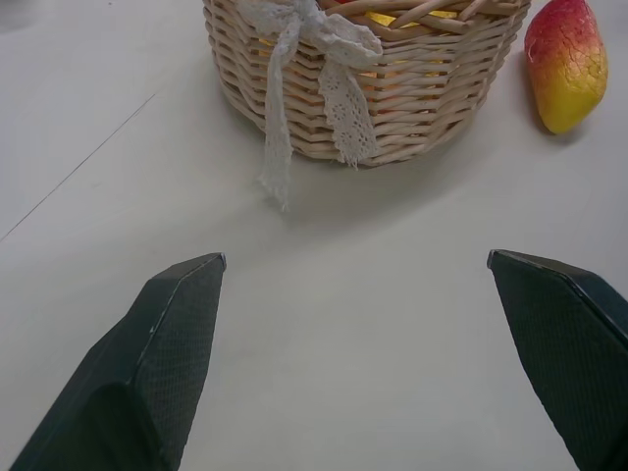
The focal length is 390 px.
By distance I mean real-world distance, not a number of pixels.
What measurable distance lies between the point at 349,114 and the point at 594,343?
0.166 m

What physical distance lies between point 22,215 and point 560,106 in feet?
1.179

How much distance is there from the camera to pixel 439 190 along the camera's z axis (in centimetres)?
25.5

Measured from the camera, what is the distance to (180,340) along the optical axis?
7.1 cm

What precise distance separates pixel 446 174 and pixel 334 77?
4.44 inches

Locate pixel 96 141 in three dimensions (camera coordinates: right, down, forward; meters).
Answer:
(-0.152, -0.067, 0.273)

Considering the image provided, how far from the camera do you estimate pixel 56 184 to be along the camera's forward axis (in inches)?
9.96

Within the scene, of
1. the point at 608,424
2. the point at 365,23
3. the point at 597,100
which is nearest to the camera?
the point at 608,424

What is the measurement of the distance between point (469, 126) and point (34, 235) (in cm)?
30.1

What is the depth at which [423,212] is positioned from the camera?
0.246m

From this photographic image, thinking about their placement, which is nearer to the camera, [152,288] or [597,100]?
[152,288]

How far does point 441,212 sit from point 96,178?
22.6cm

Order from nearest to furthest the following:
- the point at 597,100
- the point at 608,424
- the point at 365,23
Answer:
the point at 608,424
the point at 365,23
the point at 597,100

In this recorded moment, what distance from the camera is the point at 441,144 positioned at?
276 mm

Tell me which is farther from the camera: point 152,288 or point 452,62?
point 452,62

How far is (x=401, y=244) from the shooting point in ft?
0.762

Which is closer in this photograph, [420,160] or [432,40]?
[432,40]

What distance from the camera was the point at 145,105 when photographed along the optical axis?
29.3 centimetres

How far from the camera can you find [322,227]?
23.7 centimetres

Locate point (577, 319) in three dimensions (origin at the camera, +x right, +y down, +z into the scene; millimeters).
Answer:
(47, 15, 68)

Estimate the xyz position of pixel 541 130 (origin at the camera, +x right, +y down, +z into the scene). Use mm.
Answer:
(173, -81, 292)

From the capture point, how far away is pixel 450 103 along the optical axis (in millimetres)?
237

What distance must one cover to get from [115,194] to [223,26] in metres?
0.124
